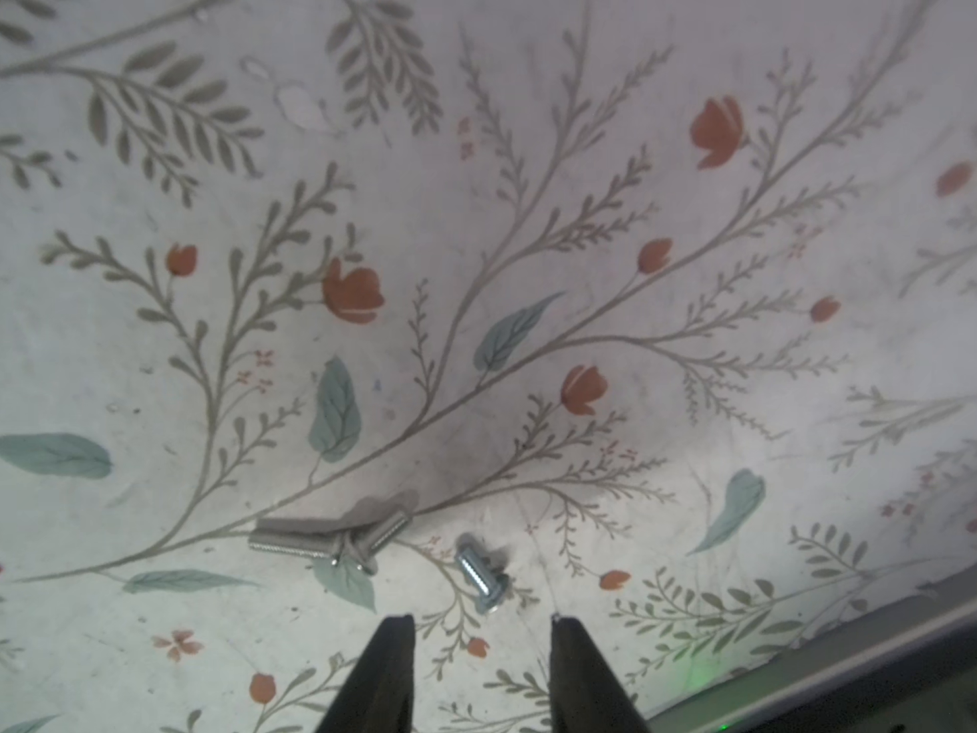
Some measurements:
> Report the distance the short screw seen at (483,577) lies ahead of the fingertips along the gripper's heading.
Estimated 2.1 centimetres.
